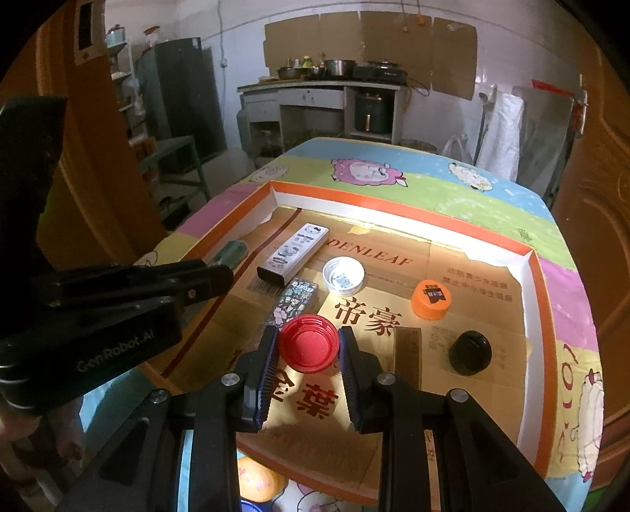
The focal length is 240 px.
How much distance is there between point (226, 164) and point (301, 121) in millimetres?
889

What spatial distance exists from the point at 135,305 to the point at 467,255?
0.256 m

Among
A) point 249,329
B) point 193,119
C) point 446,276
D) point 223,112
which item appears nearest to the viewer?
point 249,329

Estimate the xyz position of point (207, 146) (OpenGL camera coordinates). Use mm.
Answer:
(-1158, 1383, -2298)

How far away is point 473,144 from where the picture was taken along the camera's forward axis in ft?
4.442

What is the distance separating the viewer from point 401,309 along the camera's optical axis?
167mm

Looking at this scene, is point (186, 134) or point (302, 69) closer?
point (302, 69)

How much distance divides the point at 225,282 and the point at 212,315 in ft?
0.154

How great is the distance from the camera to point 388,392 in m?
0.071

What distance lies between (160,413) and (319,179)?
33.4cm

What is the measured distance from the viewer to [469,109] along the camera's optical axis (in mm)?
1208

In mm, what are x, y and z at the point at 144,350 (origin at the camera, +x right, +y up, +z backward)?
(-56, -27, -65)

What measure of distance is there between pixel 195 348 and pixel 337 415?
4.34 inches

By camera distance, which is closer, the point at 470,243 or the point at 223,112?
the point at 470,243

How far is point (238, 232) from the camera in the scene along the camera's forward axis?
235 mm

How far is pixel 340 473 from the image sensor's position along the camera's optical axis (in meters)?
0.099

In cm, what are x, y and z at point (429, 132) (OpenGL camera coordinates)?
(90.0, 104.1, -146.5)

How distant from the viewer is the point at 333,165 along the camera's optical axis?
369 millimetres

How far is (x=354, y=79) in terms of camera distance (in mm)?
1144

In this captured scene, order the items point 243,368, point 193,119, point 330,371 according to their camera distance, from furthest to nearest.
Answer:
point 193,119 > point 330,371 > point 243,368

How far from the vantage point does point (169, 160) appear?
76.80 inches

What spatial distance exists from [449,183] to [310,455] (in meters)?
0.386

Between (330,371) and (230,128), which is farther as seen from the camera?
(230,128)
